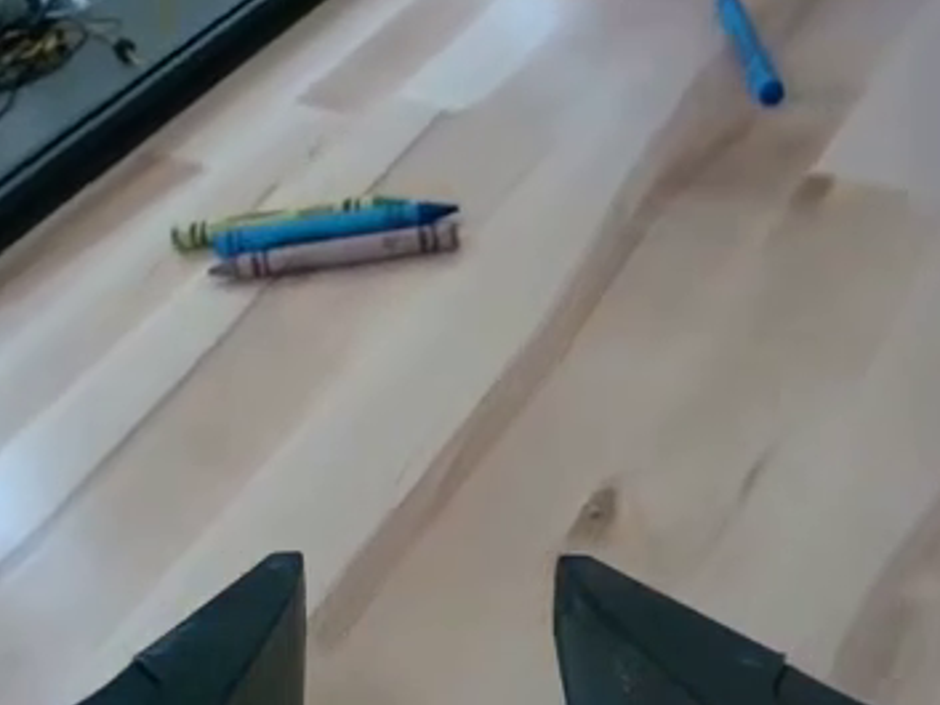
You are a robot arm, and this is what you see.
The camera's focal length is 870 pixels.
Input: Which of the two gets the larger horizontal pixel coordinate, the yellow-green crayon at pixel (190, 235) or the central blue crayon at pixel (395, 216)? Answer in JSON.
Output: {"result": "the central blue crayon"}
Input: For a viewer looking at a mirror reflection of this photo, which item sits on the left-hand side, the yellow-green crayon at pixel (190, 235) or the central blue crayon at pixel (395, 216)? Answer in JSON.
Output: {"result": "the central blue crayon"}
